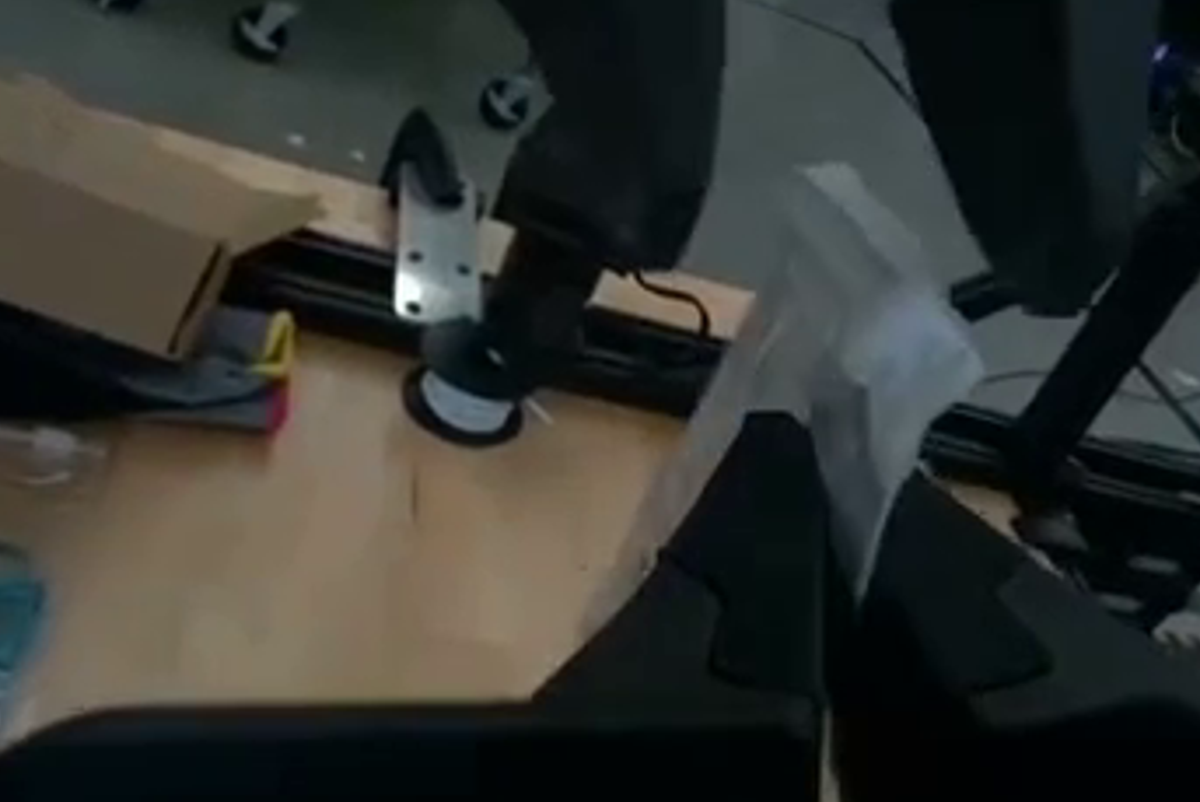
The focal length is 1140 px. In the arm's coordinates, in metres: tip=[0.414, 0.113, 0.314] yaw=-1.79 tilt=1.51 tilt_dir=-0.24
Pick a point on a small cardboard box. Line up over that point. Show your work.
Small cardboard box: at (82, 225)
Going straight down, the gripper lands at: (811, 456)
Error right in the picture ≈ -0.197 m
Error up in the picture ≈ 0.309 m
Picture right, in the arm's axes = (cos(yaw), sin(yaw)) = (cos(-1.79), sin(-1.79)) = (-0.217, -0.976)
Picture up, in the arm's axes = (-sin(yaw), cos(yaw)) = (0.976, -0.217)
Move = error right · picture right + error up · picture up = -0.197 · (-0.217, -0.976) + 0.309 · (0.976, -0.217) = (0.344, 0.125) m
Target = tip + move = (0.414, 0.113) + (0.344, 0.125) = (0.758, 0.238) m
Length of the move = √(0.344² + 0.125²) = 0.366 m
Lined up to begin with (within 0.02 m)? 0.366 ≥ 0.02, so no
